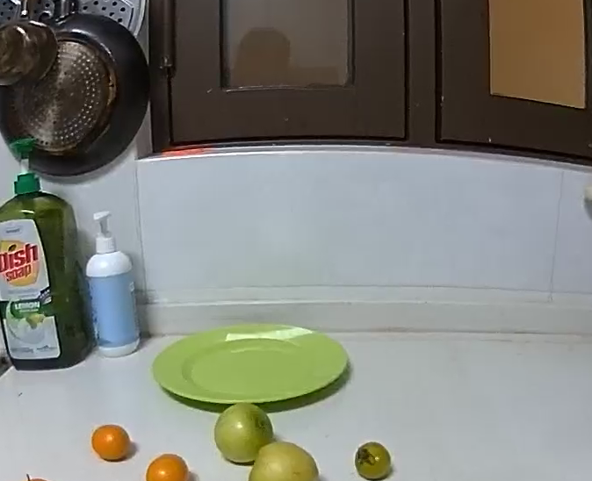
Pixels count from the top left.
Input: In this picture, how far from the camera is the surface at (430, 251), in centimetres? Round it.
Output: 74 centimetres
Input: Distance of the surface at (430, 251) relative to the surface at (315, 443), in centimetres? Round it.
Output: 37 centimetres
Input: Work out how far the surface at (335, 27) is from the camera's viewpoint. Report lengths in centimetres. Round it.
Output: 77 centimetres
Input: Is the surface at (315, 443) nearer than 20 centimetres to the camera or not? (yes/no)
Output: no
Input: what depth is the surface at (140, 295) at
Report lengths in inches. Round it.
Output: 30 inches
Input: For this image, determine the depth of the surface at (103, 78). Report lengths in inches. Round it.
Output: 26 inches
